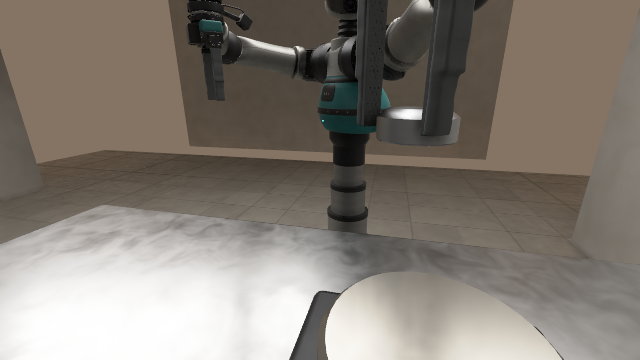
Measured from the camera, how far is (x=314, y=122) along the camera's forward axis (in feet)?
17.855

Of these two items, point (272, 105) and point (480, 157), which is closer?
point (480, 157)

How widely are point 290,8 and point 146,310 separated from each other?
561.3 centimetres

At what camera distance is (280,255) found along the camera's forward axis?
0.443 m

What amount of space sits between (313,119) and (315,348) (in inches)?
210.21

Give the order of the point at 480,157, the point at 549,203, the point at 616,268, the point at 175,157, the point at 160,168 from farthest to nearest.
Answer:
the point at 175,157
the point at 480,157
the point at 160,168
the point at 549,203
the point at 616,268

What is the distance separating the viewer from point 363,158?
87.6 cm

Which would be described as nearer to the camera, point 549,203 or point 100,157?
point 549,203

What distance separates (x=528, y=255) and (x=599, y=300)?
101 mm

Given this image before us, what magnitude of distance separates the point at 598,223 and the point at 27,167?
5601 mm

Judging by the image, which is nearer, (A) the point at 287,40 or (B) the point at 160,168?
(B) the point at 160,168

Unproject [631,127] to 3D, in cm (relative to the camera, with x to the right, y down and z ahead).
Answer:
(190.8, -32.2, 171.9)

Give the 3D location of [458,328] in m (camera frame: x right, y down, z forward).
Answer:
(0.108, 0.115, 0.218)

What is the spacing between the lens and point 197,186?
11.792 feet

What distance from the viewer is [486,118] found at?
4.700 meters

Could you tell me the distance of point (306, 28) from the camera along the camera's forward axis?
196.09 inches

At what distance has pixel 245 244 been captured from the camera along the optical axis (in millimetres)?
476

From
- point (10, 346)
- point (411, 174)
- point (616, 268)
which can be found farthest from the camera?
point (411, 174)

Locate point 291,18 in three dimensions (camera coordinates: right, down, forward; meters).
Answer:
(-0.507, -2.873, 4.993)

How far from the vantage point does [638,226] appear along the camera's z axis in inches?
63.97

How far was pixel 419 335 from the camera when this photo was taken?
212 millimetres

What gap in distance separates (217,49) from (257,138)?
214.17 inches

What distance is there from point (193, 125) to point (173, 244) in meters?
6.314
